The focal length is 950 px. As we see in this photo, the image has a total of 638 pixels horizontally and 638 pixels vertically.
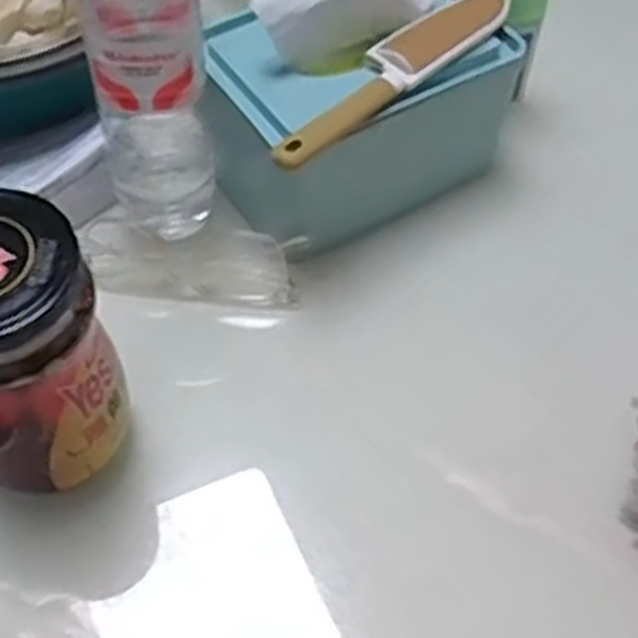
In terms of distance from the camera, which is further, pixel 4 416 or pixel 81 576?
pixel 81 576

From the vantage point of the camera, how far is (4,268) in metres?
0.39

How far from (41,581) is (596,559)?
11.24 inches

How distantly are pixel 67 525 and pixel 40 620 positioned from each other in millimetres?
50

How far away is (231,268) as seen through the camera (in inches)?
23.07

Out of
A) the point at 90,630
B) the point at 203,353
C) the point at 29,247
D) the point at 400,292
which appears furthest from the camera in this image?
the point at 400,292

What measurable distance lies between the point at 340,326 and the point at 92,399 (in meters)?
0.18

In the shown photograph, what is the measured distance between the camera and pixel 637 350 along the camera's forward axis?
1.997 feet

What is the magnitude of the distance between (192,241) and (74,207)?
0.246 feet

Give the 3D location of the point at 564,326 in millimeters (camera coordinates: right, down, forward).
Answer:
(158, 5, 620)

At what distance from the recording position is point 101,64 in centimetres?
48.2

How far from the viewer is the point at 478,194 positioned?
0.65 metres

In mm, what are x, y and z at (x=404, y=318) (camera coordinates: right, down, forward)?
(53, 0, 597)

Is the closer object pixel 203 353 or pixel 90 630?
pixel 90 630

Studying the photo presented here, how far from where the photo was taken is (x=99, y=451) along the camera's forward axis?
0.47 meters

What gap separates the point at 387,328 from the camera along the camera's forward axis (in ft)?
1.94

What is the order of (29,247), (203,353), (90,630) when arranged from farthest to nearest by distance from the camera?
(203,353) → (90,630) → (29,247)

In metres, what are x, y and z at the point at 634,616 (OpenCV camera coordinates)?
(0.154, 0.146, 0.472)

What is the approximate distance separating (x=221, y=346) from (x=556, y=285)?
230 millimetres

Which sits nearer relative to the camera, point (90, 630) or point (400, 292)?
point (90, 630)

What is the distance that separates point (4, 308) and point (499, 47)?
13.05 inches

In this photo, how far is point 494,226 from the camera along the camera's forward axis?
64.1 cm

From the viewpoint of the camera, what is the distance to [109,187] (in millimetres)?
579
